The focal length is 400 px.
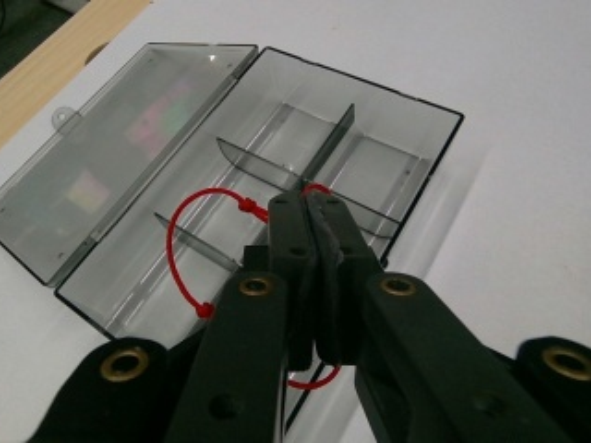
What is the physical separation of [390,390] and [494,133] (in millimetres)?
220

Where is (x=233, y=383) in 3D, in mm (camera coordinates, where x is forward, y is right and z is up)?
(53, -8, -22)

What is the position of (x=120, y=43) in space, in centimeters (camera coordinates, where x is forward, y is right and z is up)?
(31.8, -14.2, 14.5)

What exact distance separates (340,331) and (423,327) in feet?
0.077

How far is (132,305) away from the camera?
21.7 centimetres

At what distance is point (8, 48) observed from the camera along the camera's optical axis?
4.908 feet

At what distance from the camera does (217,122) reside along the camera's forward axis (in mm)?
235

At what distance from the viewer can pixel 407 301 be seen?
0.071m

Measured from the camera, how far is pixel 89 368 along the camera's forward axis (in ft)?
0.189

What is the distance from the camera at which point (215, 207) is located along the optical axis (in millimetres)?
240

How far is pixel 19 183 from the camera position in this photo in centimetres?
26.1

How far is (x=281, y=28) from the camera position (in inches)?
12.15

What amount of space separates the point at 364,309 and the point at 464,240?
16.1 centimetres

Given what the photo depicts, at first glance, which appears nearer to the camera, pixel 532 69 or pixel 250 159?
pixel 250 159

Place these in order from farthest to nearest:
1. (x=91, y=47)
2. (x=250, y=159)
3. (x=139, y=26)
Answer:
(x=91, y=47) → (x=139, y=26) → (x=250, y=159)

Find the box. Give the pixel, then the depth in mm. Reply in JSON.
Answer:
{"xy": [364, 167], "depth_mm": 243}

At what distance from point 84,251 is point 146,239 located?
0.161 feet

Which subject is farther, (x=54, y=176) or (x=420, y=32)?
(x=420, y=32)
